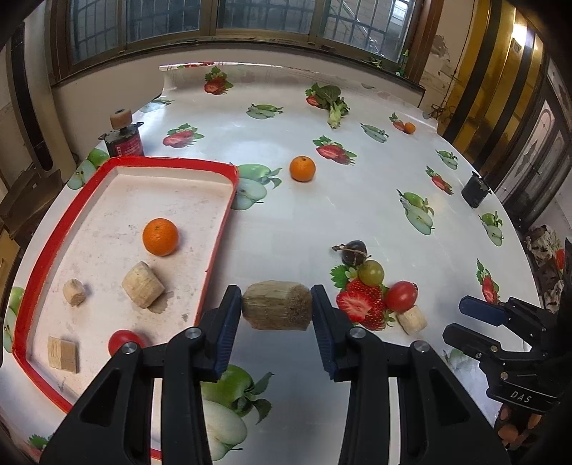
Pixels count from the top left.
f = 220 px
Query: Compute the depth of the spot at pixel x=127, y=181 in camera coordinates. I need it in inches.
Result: It's 10.0 inches away.
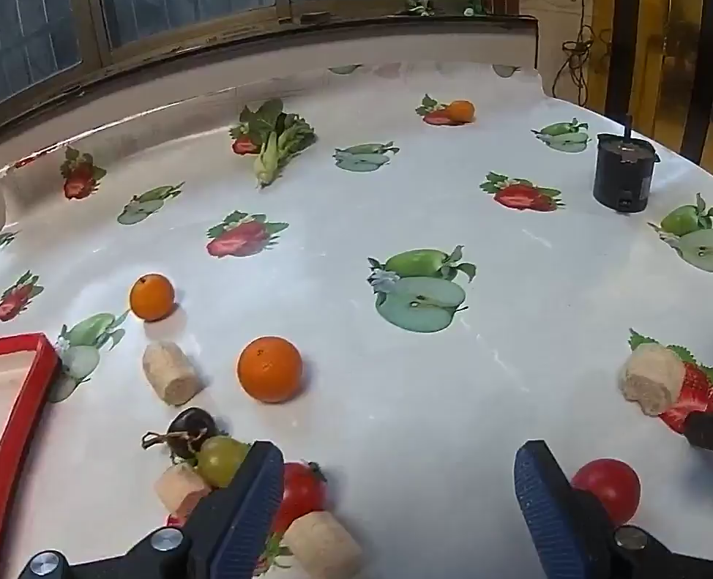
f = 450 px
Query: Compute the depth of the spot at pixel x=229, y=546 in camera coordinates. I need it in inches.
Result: It's 2.9 inches away.
